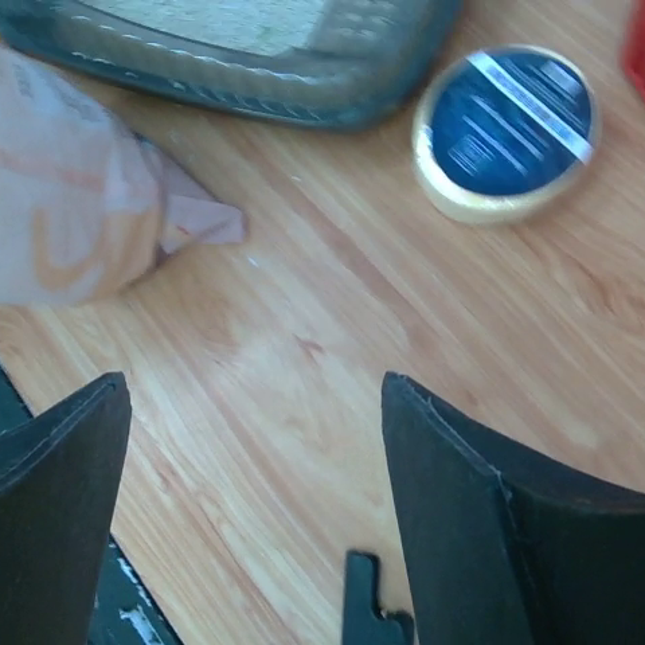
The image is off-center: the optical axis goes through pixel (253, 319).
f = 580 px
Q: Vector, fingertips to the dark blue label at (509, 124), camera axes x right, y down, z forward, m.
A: (0.161, -0.136, 0.197)
